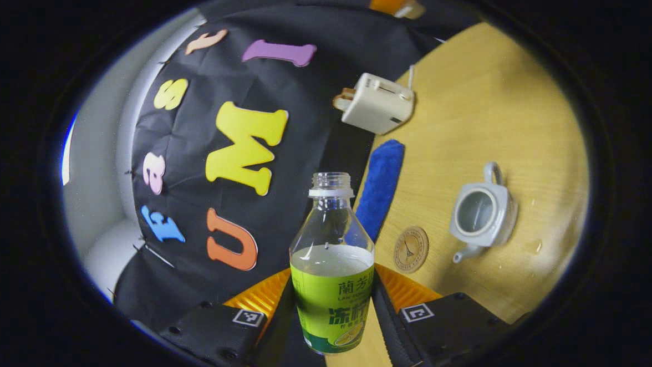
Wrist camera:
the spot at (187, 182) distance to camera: 52.7 cm.
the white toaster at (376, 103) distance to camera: 33.6 cm.
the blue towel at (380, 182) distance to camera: 38.7 cm.
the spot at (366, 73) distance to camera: 32.8 cm.
